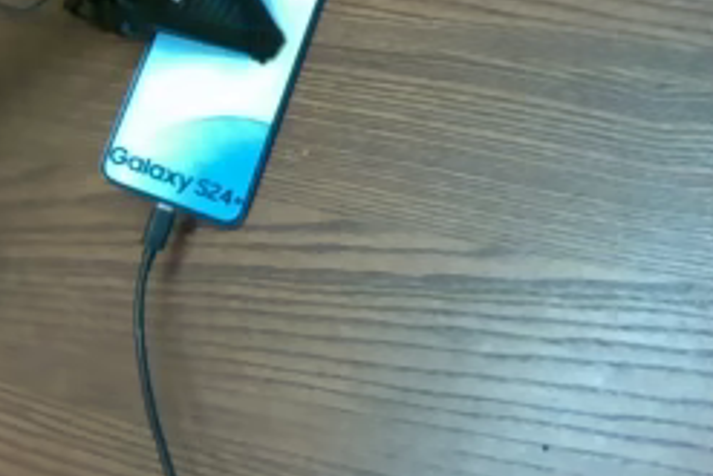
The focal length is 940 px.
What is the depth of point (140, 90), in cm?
48.2
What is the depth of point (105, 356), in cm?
48.0
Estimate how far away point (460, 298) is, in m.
0.433
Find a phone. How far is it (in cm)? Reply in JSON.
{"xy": [209, 96], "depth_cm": 48.3}
